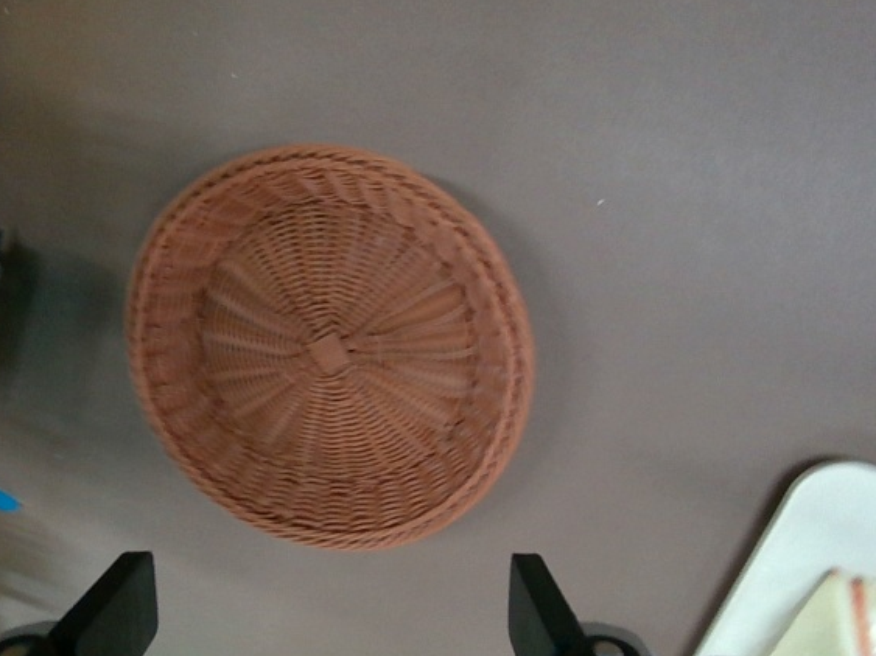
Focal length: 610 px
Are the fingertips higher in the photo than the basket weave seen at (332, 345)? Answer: no
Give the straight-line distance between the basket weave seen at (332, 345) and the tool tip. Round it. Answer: 30 centimeters
